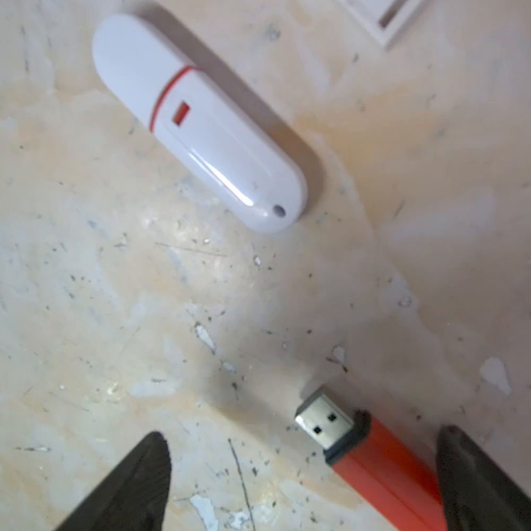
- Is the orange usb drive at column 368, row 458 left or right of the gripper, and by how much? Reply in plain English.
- For the fingers to line up with the orange usb drive at column 368, row 458, the hand should shift 1.7 centimetres to the right.
